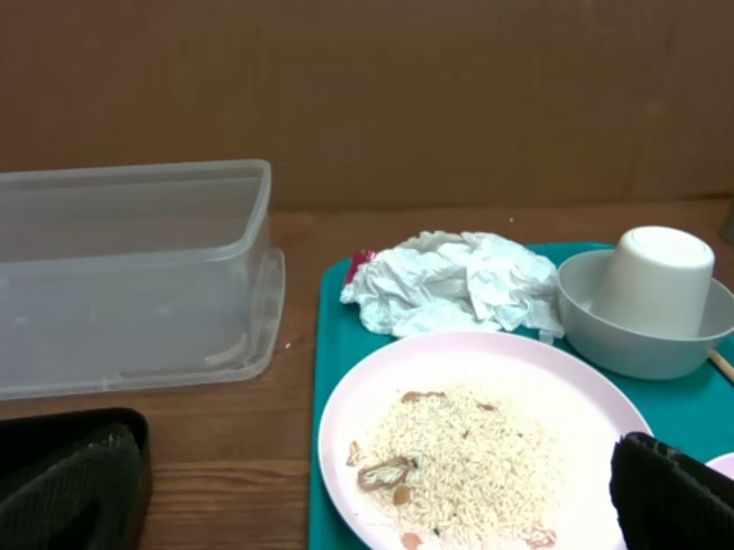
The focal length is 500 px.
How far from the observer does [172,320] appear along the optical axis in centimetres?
32.8

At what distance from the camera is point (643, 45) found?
526 millimetres

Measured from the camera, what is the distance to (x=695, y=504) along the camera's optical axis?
7.1cm

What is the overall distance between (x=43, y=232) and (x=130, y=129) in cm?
16.9

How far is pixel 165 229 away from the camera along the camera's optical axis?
46.5cm

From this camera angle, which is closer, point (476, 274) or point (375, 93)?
point (476, 274)

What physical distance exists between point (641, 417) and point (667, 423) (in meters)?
0.041

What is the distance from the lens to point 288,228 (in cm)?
57.9

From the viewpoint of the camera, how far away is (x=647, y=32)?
1.705 feet

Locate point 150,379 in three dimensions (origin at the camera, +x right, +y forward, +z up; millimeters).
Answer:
(-152, 350, -74)

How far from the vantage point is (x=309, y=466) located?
0.954 feet

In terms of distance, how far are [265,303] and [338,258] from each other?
10.8 cm

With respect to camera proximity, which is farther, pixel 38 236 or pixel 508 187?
pixel 508 187

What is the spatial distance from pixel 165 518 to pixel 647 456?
25.9 cm

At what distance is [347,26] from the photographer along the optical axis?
0.515 m

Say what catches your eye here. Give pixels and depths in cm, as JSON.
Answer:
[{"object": "large plate", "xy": [594, 420], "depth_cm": 29.0}, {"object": "bowl", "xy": [647, 355], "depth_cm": 31.0}, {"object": "cup", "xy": [659, 275], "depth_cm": 30.8}, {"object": "napkins", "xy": [453, 283], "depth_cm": 39.2}]

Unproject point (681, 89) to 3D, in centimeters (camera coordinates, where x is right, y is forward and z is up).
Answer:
(35.5, 54.9, 21.0)

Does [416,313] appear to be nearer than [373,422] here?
No
